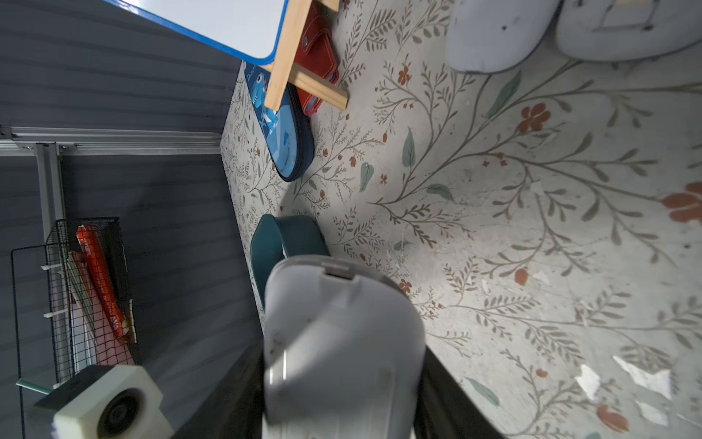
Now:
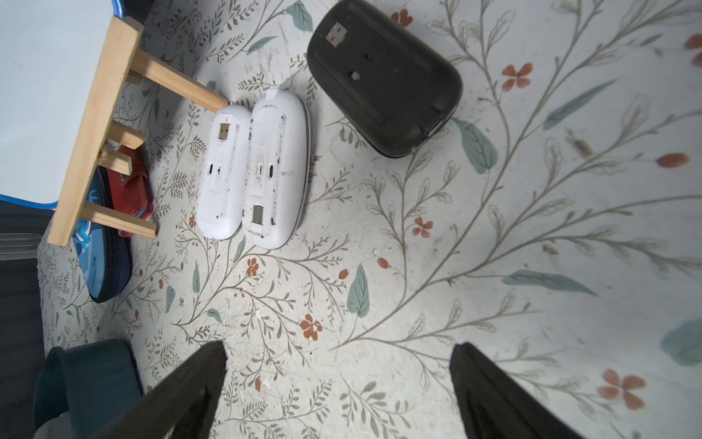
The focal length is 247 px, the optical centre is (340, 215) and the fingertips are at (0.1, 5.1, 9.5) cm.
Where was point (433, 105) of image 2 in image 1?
out of view
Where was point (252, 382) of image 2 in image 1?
[509, 272]
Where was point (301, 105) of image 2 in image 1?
out of view
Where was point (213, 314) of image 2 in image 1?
[438, 190]
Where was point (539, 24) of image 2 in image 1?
out of view
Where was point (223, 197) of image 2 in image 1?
out of view
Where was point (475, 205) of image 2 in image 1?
out of view
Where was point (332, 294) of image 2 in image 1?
out of view
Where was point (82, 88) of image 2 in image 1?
out of view
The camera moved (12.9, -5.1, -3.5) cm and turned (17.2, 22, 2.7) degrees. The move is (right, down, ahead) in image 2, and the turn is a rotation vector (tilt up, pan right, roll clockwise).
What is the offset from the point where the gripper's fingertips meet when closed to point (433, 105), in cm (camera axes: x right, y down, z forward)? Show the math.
Same point in image 1: out of view, so can't triangulate
Depth ≈ 12.2 cm
Right of the camera ≈ 4.6 cm
Down from the camera ≈ -5.1 cm
From the fingertips = (right, down, depth) - fingertips = (4.6, -5.1, 12.2) - (0.1, 5.1, 9.5) = (4.5, -10.2, 2.7) cm
Would the fingertips close on that exact spot? no
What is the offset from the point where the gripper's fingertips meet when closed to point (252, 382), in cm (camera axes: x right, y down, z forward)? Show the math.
Same point in image 1: (509, 272)
Lens distortion: small
Corrected for the turn = (509, 272) rotated by (-17.2, -22, -2.7) degrees = (408, 336)
Parallax in x = 408 - 252 = 156 px
Pixels from centre = 408 - 340 = 68 px
Depth = (focal length × move right - pixels from centre × move ahead) / parallax = (247 × 12.9 - 68 × (-3.5)) / 156 = (3186.3 - (-238)) / 156 = 3424.3 / 156 = 22.0 cm
Right of the camera ≈ -7.8 cm
Down from the camera ≈ 13.9 cm
From the fingertips = (right, down, depth) - fingertips = (-7.8, 13.9, 22.0) - (0.1, 5.1, 9.5) = (-7.9, 8.8, 12.5) cm
Would the fingertips close on that exact spot? no
